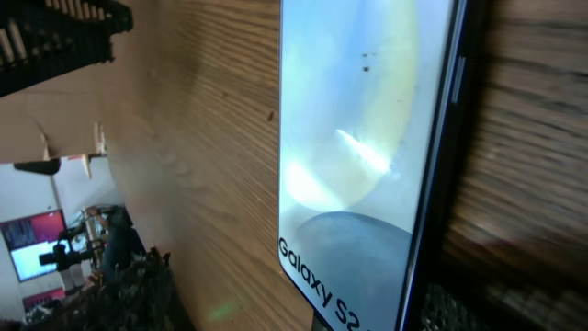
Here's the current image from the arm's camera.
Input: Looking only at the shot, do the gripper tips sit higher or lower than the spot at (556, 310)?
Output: higher
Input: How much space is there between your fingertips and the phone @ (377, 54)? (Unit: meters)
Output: 0.070 meters
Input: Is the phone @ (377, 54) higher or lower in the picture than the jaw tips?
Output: higher
